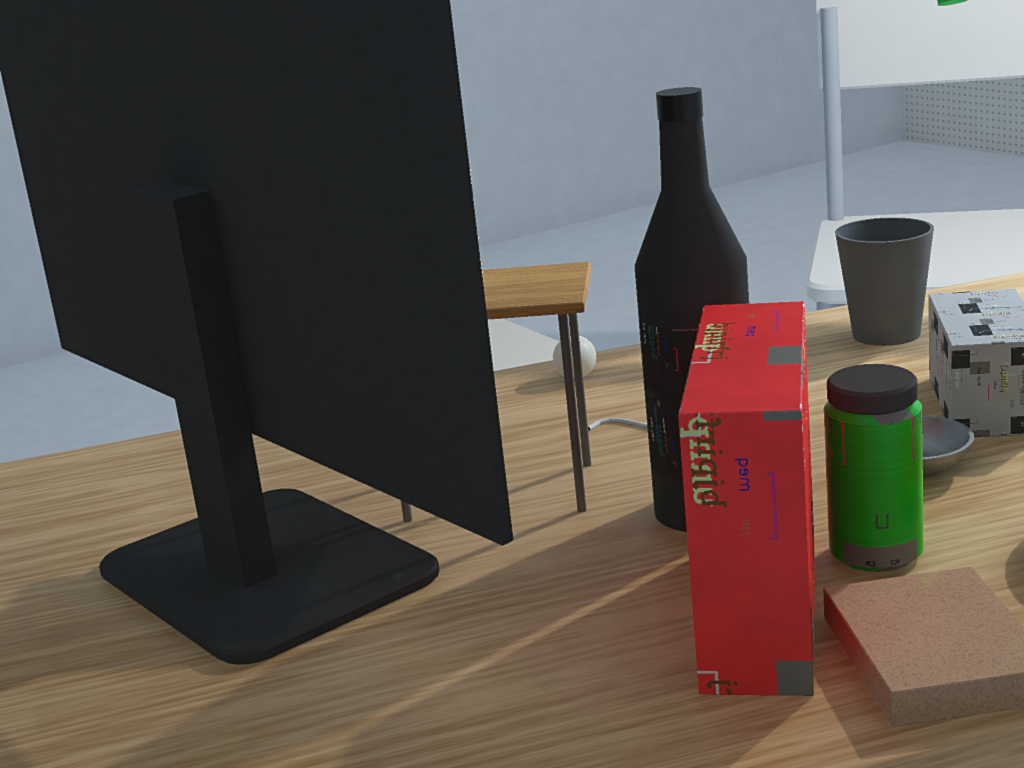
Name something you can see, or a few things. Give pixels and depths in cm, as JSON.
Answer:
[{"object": "box", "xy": [750, 500], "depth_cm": 79.2}]

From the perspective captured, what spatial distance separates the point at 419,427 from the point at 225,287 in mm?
206

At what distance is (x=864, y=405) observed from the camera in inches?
35.94

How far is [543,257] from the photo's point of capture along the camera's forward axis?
4315mm

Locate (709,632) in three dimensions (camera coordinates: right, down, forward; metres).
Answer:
(0.110, 0.138, 0.824)

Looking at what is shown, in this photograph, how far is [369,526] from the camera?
3.539 feet

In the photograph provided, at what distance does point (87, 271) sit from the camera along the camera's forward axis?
1.13 meters

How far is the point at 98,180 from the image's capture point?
1.06m

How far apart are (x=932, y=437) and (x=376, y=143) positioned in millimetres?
546

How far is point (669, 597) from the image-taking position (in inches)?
37.45

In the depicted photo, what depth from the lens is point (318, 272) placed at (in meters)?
0.85

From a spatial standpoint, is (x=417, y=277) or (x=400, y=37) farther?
(x=417, y=277)

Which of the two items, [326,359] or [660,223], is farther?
[660,223]

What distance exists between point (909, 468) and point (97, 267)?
1.990 feet

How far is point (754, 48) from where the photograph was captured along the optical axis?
4861 mm

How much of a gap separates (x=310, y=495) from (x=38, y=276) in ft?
9.61

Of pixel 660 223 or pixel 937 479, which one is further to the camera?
pixel 937 479

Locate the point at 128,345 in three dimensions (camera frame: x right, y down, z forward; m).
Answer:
(-0.288, -0.029, 1.111)
